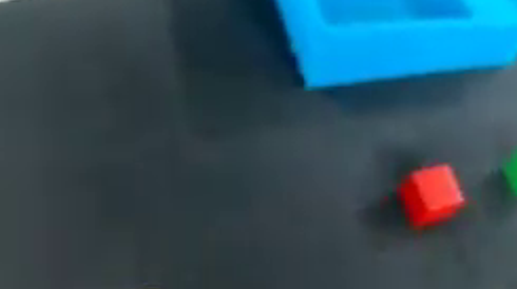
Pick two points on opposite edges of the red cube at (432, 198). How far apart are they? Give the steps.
True size ≈ 3.9 cm
Endpoints: (421, 169), (441, 220)
Size in pixels = √((441 − 421)² + (220 − 169)²) = 55 px
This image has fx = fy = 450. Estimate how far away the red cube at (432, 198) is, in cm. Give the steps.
Distance = focal length × true size ÷ size in pixels = 450 × 3.9 ÷ 55 = 31.9 cm
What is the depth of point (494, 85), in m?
0.403
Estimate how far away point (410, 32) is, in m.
0.324
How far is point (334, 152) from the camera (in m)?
0.325
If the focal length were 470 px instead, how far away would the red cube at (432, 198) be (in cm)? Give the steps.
Distance = focal length × true size ÷ size in pixels = 470 × 3.9 ÷ 55 = 33.3 cm
